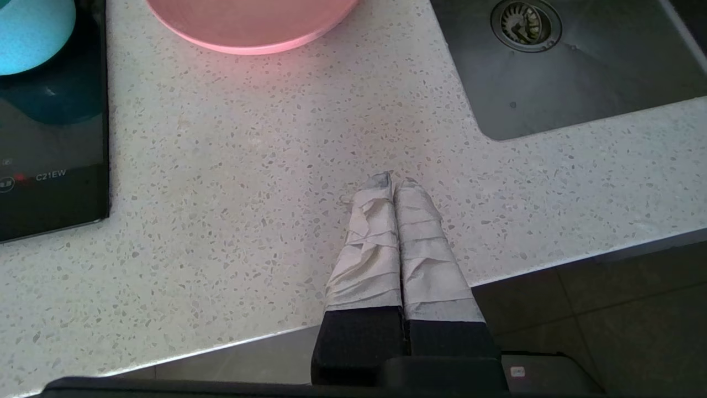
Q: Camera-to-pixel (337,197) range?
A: 265 millimeters or so.
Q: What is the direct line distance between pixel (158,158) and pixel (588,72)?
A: It's about 356 millimeters.
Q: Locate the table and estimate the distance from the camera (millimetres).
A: (221,221), 263 millimeters
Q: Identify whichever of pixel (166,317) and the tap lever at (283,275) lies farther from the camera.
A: The camera can't see the tap lever from here.
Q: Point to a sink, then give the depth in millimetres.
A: (580,83), 293 millimeters
